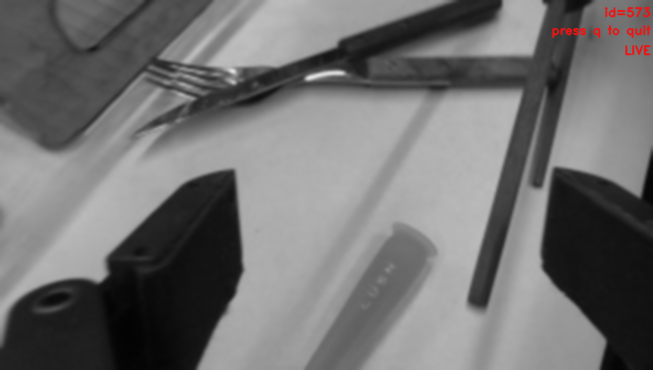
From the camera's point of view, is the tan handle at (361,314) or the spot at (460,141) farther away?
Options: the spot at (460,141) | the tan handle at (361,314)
the spot at (460,141)
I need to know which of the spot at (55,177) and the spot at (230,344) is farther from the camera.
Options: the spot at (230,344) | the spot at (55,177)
the spot at (55,177)
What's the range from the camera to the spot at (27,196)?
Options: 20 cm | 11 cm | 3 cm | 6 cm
20 cm
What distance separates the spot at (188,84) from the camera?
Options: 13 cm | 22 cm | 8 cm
22 cm
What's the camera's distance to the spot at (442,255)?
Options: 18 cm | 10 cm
18 cm
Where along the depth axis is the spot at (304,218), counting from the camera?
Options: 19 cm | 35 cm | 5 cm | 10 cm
19 cm
